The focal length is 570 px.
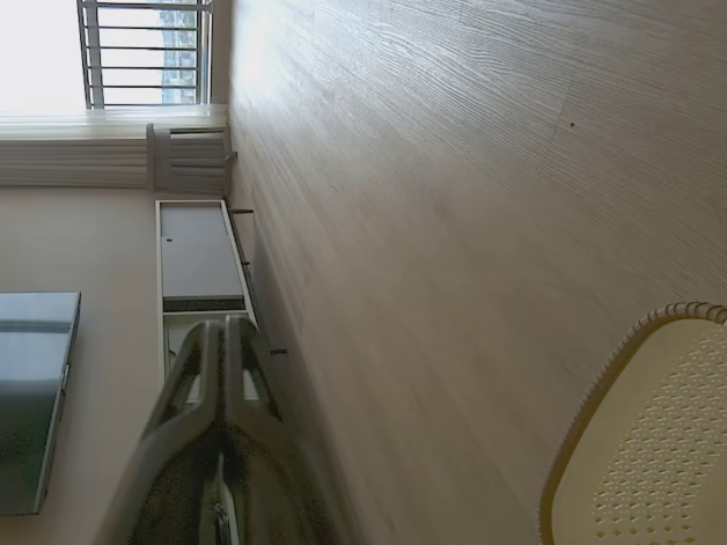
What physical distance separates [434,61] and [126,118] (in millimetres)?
3204

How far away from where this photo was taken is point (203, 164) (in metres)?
3.692

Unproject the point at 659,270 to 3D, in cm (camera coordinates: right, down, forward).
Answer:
(28.5, -0.4, 65.5)

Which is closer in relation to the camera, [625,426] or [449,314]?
[625,426]

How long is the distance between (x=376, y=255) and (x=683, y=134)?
0.820m

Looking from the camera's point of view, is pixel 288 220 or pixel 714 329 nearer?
pixel 714 329

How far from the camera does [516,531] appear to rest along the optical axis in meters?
0.924

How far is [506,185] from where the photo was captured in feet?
2.910

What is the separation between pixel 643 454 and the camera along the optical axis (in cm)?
51.8

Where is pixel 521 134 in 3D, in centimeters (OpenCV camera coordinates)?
(20.9, -18.9, 84.8)

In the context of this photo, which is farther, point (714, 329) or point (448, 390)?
point (448, 390)

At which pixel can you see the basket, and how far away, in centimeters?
[636, 474], 52.8 centimeters

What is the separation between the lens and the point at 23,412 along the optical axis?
1.968 m

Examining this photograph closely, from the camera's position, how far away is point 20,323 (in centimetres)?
237.4

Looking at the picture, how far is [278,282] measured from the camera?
2.431 metres

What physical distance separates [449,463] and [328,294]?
2.498ft

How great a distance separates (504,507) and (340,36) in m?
1.179

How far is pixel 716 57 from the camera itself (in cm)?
57.7
